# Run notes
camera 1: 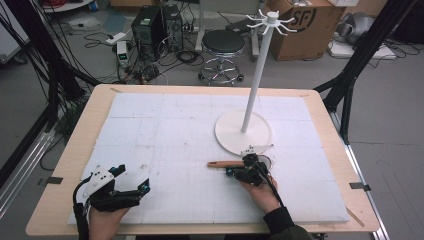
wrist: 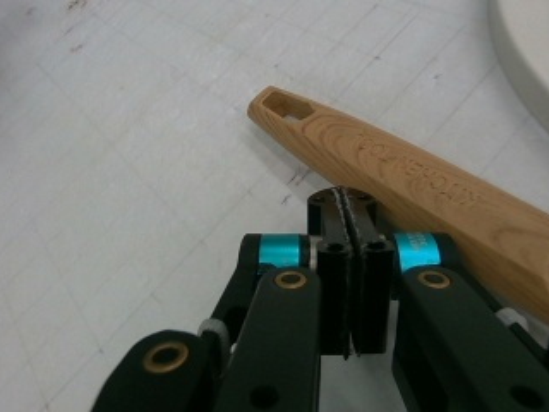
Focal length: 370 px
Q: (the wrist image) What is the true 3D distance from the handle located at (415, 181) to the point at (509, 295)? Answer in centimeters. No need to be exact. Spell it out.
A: Three centimetres.
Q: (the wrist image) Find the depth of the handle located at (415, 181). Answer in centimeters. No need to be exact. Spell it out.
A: Nine centimetres.
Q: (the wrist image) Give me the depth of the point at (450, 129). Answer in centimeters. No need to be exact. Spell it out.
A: Eleven centimetres.
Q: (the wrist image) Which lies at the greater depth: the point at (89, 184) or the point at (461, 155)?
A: The point at (89, 184).
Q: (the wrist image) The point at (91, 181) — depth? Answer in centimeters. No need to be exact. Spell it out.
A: Seventeen centimetres.
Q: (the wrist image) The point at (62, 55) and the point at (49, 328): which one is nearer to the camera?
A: The point at (49, 328).
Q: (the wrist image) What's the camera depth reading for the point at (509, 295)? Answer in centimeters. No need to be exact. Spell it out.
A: Seven centimetres.
